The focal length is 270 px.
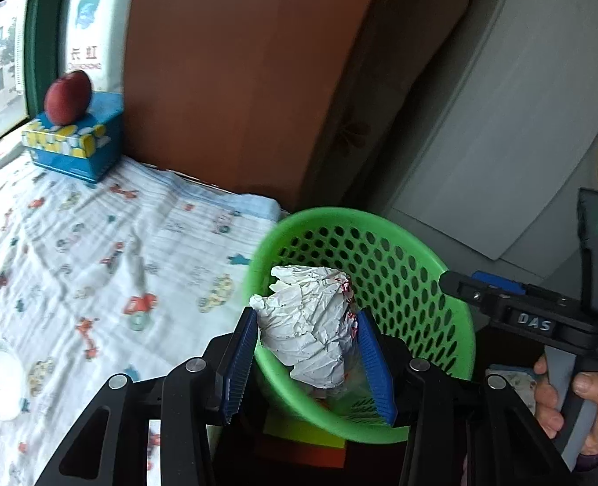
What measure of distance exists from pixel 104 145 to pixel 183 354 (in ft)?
1.070

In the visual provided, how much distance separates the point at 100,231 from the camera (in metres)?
0.281

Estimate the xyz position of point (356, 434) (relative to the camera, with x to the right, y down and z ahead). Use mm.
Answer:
(42, 143, 162)

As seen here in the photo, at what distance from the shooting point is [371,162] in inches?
31.64

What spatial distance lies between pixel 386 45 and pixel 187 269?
1.809 ft

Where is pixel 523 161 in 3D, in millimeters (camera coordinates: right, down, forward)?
(480, -179, 414)

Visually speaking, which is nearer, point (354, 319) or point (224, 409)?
point (224, 409)

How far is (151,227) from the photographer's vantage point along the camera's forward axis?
0.305 metres

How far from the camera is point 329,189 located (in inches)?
28.49

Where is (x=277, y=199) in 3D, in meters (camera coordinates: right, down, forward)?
(-0.031, -0.060, 0.376)

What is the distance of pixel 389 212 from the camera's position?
0.621m

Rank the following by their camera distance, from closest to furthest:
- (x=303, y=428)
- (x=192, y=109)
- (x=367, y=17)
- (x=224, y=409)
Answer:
(x=224, y=409)
(x=367, y=17)
(x=192, y=109)
(x=303, y=428)

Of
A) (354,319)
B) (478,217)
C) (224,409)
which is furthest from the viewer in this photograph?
(478,217)

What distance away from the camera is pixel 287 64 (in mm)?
245

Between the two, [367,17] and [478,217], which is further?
[478,217]

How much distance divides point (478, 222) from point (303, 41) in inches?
22.46

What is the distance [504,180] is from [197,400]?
0.652 m

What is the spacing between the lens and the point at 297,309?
0.122 metres

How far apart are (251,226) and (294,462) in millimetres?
427

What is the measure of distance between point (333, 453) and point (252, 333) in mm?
475

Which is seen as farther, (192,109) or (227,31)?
(192,109)

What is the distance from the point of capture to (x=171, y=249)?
290mm

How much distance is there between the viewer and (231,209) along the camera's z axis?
0.348 meters
